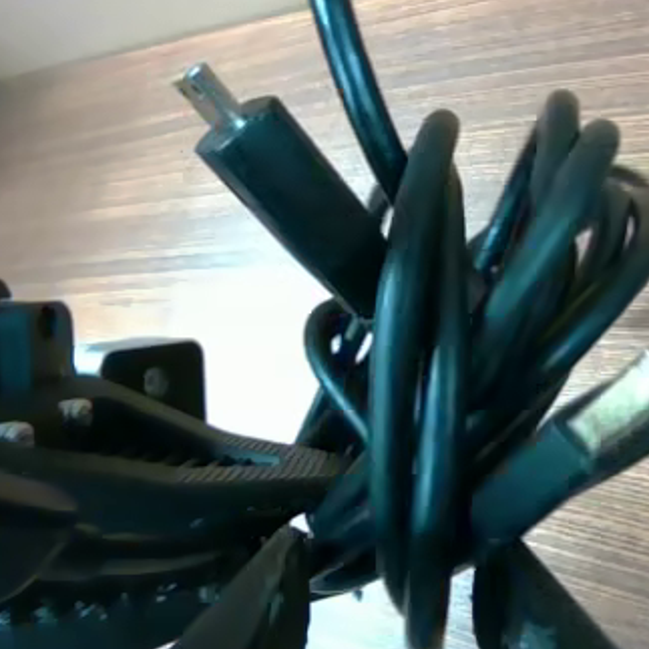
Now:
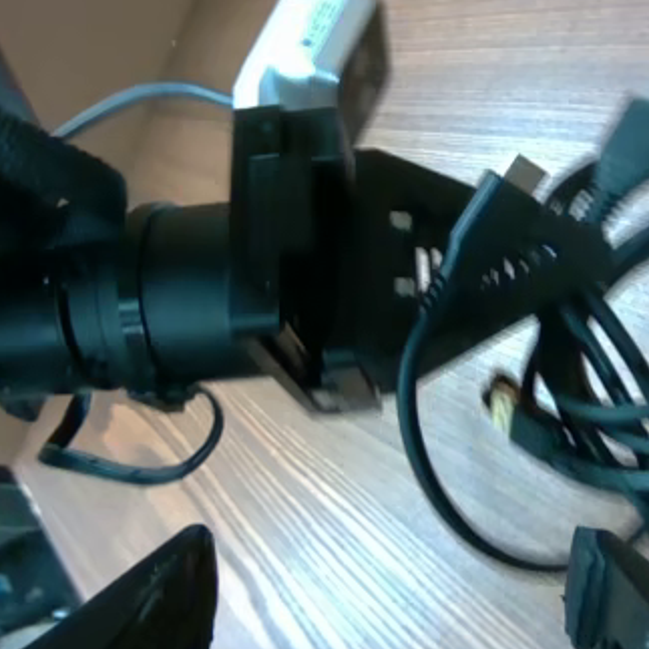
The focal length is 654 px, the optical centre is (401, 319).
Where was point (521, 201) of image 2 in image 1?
moved
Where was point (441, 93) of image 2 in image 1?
[239, 230]
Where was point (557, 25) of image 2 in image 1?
[341, 160]
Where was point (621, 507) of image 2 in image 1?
hidden
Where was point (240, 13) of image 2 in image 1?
[12, 176]
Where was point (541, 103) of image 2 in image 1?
hidden
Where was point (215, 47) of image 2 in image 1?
out of view
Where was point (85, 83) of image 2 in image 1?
out of view
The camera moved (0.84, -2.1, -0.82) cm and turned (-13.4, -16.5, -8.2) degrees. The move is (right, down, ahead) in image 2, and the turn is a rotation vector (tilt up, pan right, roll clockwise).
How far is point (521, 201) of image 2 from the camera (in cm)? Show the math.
Match in image 1: it moved, so can't triangulate
Depth by eye ≈ 18.5 cm
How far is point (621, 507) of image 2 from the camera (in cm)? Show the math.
Match in image 1: hidden, so can't triangulate
Depth by eye ≈ 33.7 cm
